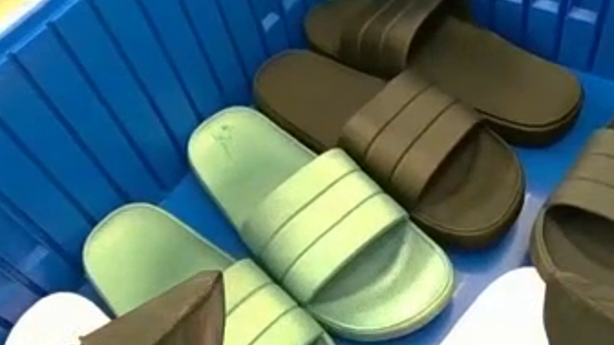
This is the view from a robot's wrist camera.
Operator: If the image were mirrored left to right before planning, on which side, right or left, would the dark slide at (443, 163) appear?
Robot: left
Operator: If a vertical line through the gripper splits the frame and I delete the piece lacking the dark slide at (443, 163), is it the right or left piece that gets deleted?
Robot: left
